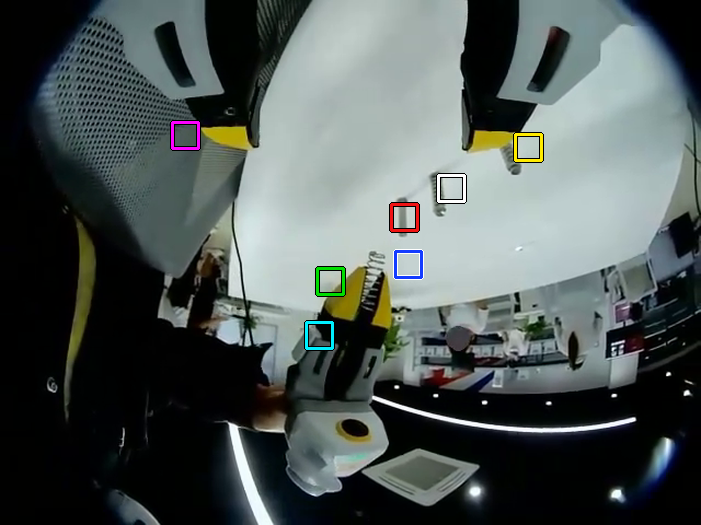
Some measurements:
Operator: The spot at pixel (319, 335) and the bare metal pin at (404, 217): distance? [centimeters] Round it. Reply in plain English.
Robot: It comes to 21 centimeters.
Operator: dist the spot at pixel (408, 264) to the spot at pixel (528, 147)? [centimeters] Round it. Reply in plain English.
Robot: approx 47 centimeters
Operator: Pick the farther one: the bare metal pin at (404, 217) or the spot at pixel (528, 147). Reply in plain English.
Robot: The bare metal pin at (404, 217) is the more distant one.
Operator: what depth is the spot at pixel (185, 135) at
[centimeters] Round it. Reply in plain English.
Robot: I'd say 14 centimeters.
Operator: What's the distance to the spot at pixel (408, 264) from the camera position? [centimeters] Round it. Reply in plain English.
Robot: That's 63 centimeters.
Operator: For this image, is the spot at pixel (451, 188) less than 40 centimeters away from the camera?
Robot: yes
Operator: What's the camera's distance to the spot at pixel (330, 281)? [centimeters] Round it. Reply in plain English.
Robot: It's 86 centimeters away.
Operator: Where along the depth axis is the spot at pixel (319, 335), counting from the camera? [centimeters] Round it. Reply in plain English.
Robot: 18 centimeters or so.
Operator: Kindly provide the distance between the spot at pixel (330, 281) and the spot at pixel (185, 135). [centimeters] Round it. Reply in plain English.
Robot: I'd say 75 centimeters.
